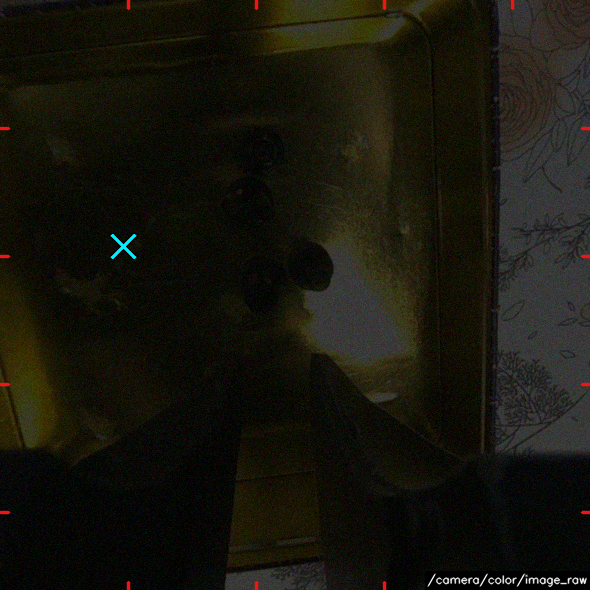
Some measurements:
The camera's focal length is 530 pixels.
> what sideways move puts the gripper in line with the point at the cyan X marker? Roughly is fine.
left by 6 centimeters
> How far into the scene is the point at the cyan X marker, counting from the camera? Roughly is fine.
19 centimeters
